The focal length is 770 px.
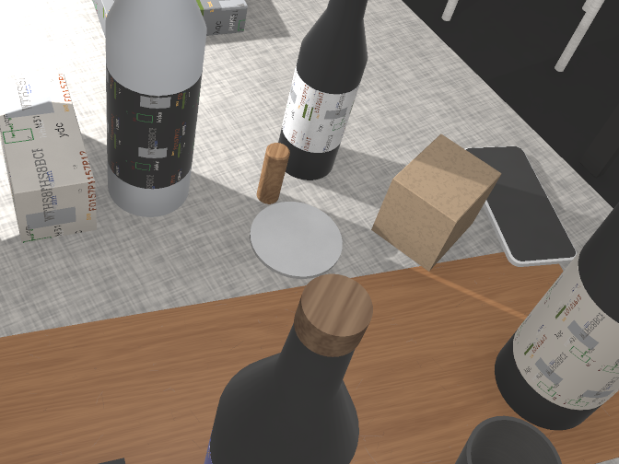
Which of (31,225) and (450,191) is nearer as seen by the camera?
(31,225)

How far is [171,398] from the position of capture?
1.961ft

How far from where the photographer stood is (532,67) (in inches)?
93.79

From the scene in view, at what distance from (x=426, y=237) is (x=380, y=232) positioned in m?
0.051

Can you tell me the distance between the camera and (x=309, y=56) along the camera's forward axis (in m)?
0.662

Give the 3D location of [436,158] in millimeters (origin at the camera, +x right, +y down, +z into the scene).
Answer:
(115, -67, 709)

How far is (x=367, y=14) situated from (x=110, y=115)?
441mm

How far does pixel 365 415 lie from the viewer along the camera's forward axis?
2.040ft

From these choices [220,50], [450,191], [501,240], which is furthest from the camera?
[220,50]

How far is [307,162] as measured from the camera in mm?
747

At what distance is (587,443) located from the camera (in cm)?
64.7

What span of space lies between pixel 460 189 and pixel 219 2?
35.8 centimetres

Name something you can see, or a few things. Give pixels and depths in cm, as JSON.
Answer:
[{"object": "coaster", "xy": [296, 239], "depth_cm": 71.4}, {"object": "cylinder", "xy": [273, 173], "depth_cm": 70.3}, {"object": "phone", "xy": [523, 211], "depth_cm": 78.6}, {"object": "box", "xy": [44, 157], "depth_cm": 63.3}]

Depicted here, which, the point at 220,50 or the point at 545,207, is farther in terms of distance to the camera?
the point at 220,50

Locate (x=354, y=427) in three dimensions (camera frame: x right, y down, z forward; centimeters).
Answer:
(2.3, 10.0, 39.6)

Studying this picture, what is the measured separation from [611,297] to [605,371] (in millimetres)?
75

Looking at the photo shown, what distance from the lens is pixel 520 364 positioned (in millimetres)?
626

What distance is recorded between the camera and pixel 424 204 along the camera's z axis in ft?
2.226
